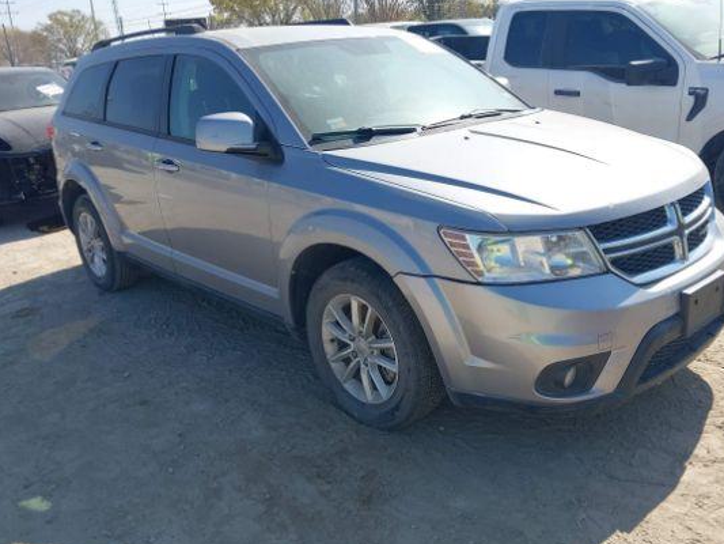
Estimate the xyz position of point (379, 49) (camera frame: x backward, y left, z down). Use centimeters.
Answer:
(-418, -10, -129)

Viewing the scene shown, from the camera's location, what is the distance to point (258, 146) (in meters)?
3.47

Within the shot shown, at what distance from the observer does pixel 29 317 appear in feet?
17.6

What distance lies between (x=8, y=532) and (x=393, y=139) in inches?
92.3

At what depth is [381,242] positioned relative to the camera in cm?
297

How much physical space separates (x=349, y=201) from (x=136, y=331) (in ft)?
7.70

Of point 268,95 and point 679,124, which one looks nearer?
point 268,95

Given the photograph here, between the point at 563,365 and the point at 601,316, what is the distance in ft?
0.77

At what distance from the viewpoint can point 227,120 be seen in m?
3.43

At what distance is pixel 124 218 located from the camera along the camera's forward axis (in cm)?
499

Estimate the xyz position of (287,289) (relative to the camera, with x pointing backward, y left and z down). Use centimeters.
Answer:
(-358, 37, 8)

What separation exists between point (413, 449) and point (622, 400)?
94 centimetres

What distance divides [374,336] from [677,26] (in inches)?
176

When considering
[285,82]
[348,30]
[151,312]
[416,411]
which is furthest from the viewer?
[151,312]

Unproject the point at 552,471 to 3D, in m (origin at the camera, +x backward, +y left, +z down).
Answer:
(-2.98, -0.79, 0.83)

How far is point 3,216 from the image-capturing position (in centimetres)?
817

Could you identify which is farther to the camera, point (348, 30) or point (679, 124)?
point (679, 124)

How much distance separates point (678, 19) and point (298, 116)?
419 centimetres

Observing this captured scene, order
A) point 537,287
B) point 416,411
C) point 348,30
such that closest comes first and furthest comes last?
point 537,287
point 416,411
point 348,30

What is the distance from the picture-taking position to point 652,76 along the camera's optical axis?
5.90 metres

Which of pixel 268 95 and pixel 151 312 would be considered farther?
pixel 151 312

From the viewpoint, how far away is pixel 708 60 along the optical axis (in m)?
5.80

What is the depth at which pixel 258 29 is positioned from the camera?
170 inches
